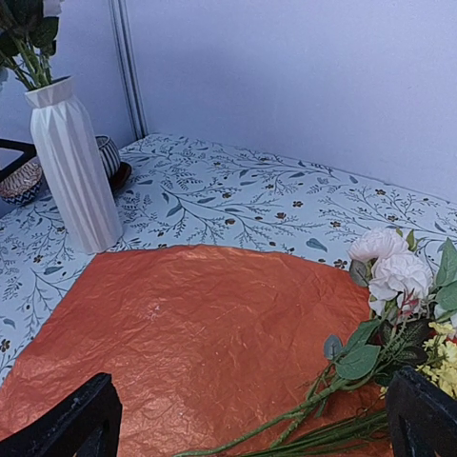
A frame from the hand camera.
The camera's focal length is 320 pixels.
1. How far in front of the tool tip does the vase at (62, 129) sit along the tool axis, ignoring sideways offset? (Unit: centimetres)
27.0 cm.
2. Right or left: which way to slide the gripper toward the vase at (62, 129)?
Left.
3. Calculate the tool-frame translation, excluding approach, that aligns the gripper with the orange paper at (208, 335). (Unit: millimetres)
39 mm to the left, then 127 mm down.
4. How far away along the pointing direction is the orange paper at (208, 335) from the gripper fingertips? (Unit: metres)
0.157 m.
